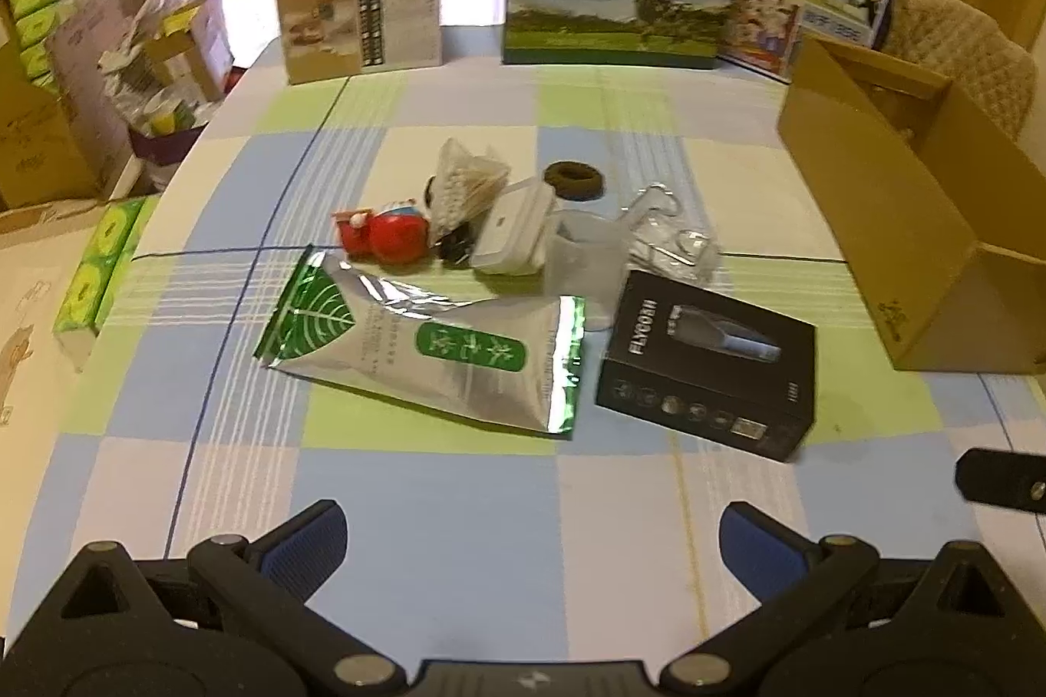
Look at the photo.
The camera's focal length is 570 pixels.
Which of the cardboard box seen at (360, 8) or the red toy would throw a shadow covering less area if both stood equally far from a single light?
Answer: the red toy
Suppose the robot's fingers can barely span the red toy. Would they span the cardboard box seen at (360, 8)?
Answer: no
